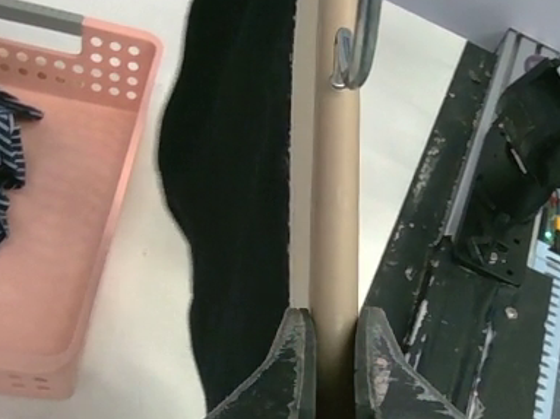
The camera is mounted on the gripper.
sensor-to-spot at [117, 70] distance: 22 inches
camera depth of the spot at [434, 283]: 21 inches
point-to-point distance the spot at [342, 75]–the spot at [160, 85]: 19 inches
